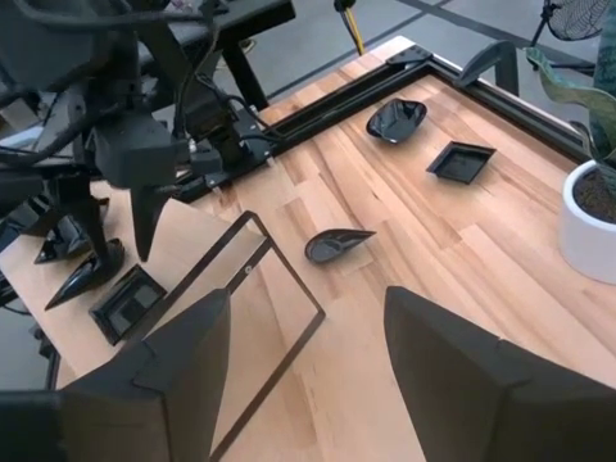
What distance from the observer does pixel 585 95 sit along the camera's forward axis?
281 millimetres

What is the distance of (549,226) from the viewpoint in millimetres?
456

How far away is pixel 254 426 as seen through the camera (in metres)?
0.414

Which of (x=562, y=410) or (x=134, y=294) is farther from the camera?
(x=134, y=294)

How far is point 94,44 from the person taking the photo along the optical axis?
22.6 cm

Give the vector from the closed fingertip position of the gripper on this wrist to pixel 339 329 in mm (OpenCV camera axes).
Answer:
(33, 88, 348)

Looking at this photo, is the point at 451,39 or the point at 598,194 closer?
the point at 598,194

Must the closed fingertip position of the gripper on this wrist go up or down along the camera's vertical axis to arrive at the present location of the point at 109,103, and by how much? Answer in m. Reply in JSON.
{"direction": "up", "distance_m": 0.112}

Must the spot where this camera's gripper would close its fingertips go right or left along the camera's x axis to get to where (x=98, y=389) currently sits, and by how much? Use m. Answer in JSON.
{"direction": "left", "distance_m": 0.029}

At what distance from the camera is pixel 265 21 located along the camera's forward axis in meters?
0.911

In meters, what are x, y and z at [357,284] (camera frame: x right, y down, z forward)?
(0.056, 0.062, 0.489)

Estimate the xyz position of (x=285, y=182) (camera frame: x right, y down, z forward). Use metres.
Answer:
(-0.037, -0.077, 0.670)

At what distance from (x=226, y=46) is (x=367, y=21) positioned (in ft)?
8.150

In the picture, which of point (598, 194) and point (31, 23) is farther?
point (598, 194)

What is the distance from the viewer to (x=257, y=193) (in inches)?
26.71

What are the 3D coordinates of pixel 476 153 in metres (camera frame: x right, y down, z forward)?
(0.213, -0.098, 0.548)

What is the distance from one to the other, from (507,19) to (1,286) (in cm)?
268.2

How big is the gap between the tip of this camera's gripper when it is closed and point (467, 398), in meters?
0.046

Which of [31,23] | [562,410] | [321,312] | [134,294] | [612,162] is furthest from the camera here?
[321,312]

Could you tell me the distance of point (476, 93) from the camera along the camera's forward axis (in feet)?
2.065

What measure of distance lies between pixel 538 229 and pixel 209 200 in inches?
19.23

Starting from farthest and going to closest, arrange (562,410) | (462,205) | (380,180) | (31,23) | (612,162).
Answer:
(380,180)
(462,205)
(612,162)
(31,23)
(562,410)

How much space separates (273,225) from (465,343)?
1.774ft

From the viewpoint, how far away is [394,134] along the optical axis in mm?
622

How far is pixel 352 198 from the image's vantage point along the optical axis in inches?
23.26

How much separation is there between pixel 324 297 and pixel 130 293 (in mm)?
220

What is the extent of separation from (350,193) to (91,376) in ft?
1.814
